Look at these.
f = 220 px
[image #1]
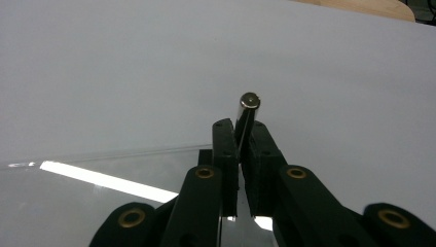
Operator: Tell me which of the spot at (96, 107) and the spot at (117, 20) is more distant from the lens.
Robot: The spot at (117, 20).
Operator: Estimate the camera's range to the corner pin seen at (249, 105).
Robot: 7.5 cm.
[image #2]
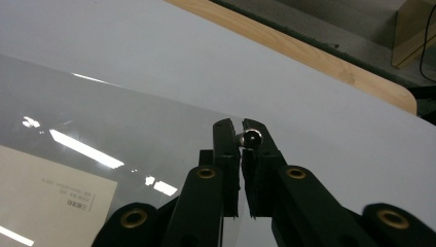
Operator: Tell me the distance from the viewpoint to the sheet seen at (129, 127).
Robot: 22.0 cm.
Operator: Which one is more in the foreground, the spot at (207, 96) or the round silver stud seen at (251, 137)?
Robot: The round silver stud seen at (251, 137).
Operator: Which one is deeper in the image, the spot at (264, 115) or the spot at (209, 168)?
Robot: The spot at (264, 115).
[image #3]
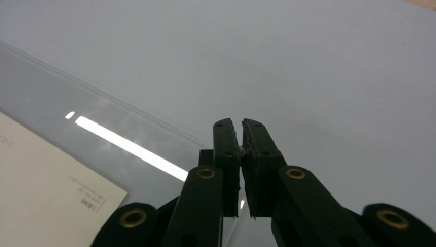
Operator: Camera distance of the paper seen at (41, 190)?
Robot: 15.0 cm.
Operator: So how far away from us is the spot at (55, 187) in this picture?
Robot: 15.1 cm.
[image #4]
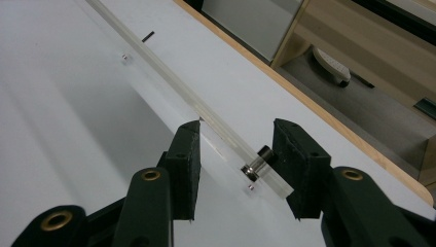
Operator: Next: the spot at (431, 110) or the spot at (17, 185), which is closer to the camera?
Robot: The spot at (17, 185).
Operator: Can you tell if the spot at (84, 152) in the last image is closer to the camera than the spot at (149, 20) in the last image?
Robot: Yep.
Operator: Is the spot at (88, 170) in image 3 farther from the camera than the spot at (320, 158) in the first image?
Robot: Yep.
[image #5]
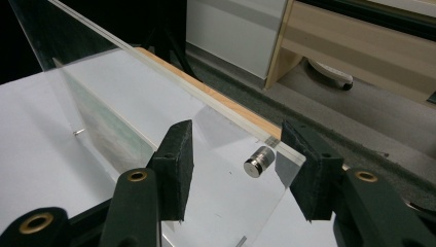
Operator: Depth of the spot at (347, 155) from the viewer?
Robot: 120.5 cm.
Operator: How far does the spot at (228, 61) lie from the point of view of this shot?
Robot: 165.7 cm.
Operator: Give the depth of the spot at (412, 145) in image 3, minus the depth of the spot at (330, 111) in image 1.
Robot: 2.6 cm.
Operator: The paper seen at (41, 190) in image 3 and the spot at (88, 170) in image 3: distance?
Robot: 3.1 cm.
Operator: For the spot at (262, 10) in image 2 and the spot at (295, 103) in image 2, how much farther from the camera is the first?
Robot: 104.3 cm.
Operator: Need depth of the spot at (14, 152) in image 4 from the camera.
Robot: 25.4 cm.
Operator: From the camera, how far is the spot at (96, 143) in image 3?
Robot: 16.3 cm.
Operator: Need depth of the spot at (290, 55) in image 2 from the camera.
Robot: 32.2 cm.
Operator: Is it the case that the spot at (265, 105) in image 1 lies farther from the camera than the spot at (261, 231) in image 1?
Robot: Yep.
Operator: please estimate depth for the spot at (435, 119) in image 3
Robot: 17.7 cm.
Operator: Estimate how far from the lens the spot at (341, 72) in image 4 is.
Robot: 168.8 cm.
